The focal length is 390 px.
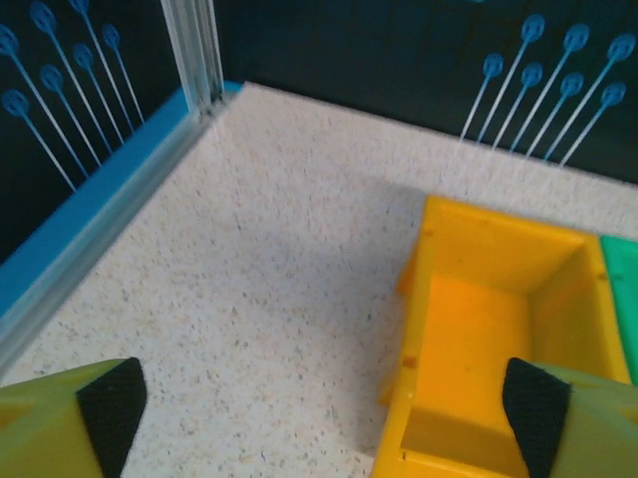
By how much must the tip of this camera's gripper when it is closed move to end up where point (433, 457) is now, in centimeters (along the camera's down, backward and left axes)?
(8.4, -11.4, -6.0)

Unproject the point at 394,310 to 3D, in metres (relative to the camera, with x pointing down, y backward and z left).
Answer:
(0.057, -0.306, -0.059)

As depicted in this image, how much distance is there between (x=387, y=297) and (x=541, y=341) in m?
0.12

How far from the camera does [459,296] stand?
1.036ft

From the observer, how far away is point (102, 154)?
0.39 m

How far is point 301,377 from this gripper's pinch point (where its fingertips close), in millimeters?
190

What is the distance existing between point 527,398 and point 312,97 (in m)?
0.44

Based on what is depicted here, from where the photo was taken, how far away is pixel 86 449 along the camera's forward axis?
0.07 m

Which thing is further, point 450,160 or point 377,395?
point 450,160

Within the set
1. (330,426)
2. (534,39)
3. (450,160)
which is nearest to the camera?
(330,426)

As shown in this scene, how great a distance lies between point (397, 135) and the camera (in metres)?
0.43

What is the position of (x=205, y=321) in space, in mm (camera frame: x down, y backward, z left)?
(62, -292, 85)

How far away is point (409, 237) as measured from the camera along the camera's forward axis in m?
0.35

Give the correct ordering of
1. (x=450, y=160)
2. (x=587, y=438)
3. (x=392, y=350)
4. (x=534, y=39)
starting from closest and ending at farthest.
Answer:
(x=587, y=438), (x=392, y=350), (x=534, y=39), (x=450, y=160)

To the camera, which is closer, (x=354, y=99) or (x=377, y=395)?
(x=377, y=395)

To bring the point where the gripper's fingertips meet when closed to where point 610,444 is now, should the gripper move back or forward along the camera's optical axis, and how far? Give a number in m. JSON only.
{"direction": "back", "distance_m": 0.032}

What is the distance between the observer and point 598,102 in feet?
1.20

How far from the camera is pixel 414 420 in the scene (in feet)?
0.84

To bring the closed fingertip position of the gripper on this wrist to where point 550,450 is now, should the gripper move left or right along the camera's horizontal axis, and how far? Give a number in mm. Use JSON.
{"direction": "right", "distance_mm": 44}

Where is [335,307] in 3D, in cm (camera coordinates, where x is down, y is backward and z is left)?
(5.4, -30.5, -1.3)

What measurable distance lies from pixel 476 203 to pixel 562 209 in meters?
0.09

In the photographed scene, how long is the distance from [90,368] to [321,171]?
327mm

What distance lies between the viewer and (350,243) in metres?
0.34

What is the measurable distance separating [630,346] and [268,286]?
0.24m

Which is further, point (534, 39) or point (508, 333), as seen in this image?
point (534, 39)

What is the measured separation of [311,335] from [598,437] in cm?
23.7

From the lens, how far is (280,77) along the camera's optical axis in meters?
0.46
